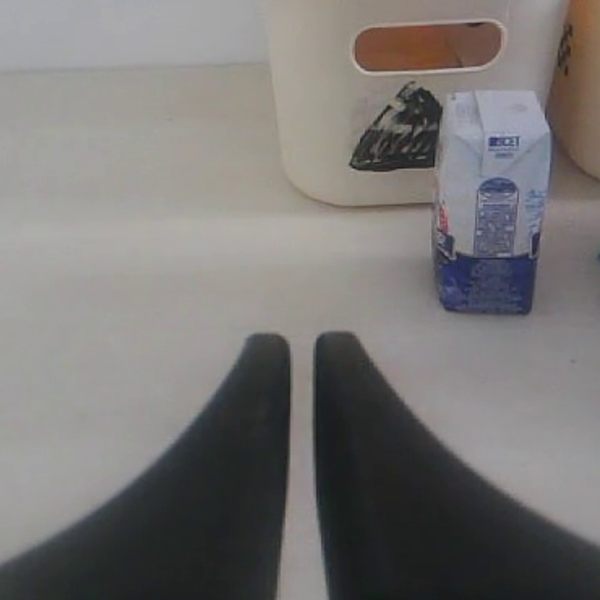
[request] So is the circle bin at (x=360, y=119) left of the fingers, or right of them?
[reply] right
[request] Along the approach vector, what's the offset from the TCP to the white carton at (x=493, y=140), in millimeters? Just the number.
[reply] 233
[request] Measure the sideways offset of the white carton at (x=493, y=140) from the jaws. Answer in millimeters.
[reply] 80 to the right
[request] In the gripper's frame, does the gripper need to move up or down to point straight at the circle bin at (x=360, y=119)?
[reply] down
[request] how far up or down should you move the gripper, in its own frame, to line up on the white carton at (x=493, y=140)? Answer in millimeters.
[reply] 23 down
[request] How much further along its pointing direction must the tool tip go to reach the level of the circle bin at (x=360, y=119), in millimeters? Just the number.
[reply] 333
